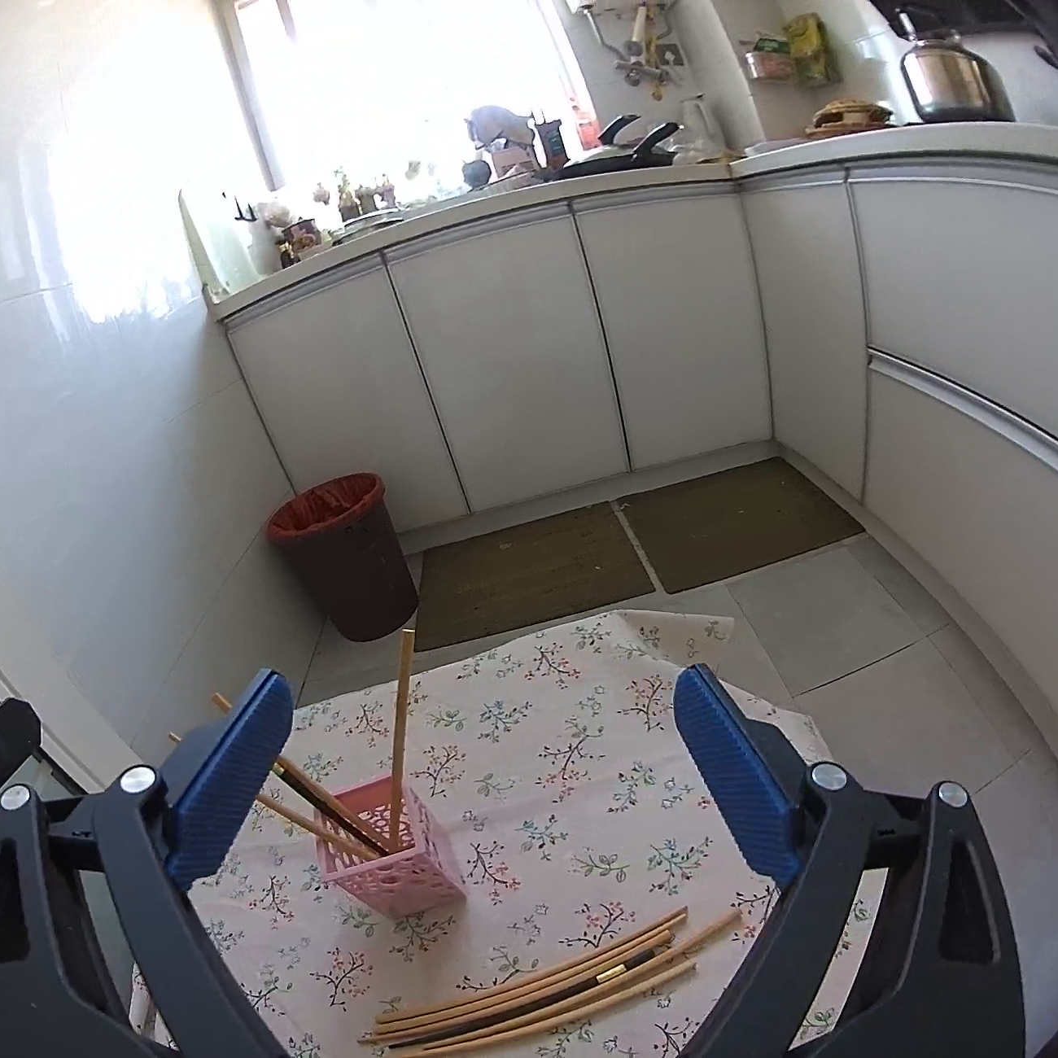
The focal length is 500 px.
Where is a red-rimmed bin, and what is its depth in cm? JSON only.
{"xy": [337, 538], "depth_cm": 92.5}
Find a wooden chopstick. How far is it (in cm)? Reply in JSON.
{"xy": [576, 964], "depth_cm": 24.8}
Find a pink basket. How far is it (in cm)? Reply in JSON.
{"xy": [413, 880], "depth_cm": 28.9}
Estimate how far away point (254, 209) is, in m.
1.171
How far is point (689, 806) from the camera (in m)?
0.331
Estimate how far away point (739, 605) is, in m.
0.833
